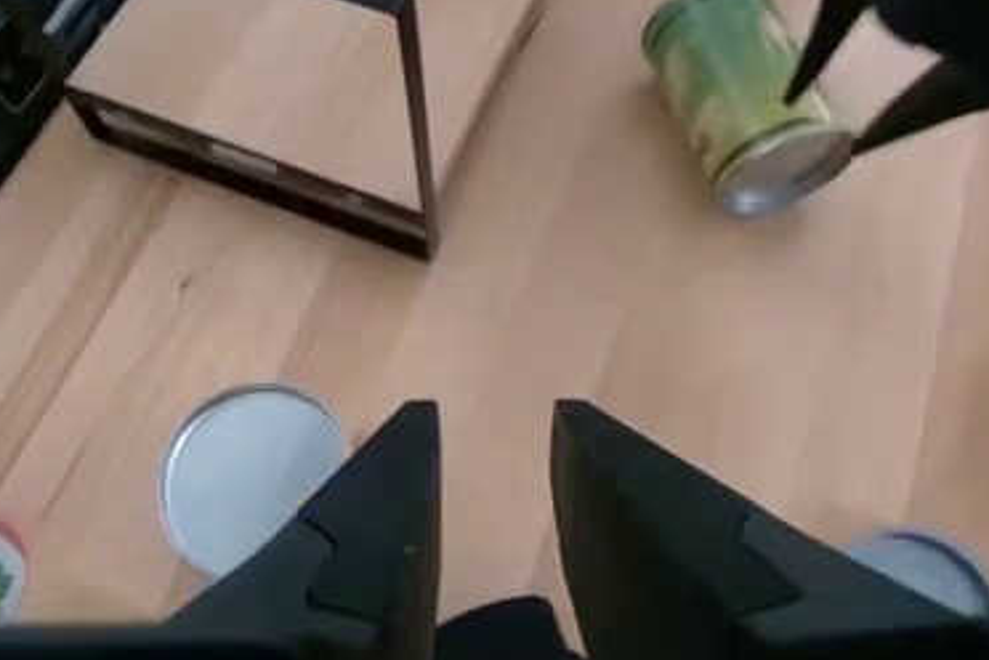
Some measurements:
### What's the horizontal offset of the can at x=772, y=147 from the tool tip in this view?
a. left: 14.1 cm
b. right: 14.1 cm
b

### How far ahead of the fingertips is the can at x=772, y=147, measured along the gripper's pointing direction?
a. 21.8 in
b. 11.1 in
b

